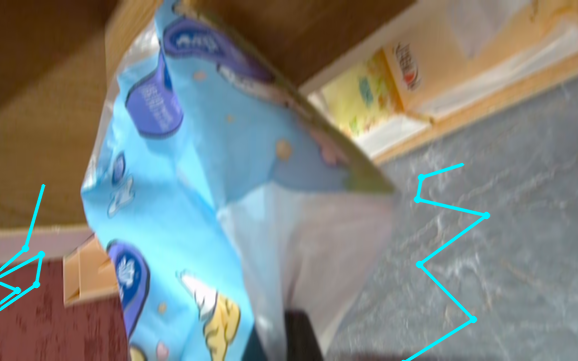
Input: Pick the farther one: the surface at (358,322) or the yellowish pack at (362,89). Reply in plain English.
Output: Of the surface at (358,322) and the yellowish pack at (362,89), the one sitting further away is the surface at (358,322).
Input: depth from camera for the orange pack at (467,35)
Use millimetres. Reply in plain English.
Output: The scene depth at the orange pack at (467,35) is 194 millimetres.
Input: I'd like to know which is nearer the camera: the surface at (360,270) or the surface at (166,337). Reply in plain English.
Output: The surface at (360,270) and the surface at (166,337) differ in depth, and the closer of them is the surface at (360,270).
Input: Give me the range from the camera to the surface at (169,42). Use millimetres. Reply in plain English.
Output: The image puts the surface at (169,42) at a depth of 124 millimetres.
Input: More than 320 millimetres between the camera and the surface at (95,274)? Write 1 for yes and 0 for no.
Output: 1
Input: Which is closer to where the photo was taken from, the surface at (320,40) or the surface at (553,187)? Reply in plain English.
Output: Between the surface at (320,40) and the surface at (553,187), the one that comes first in depth is the surface at (320,40).
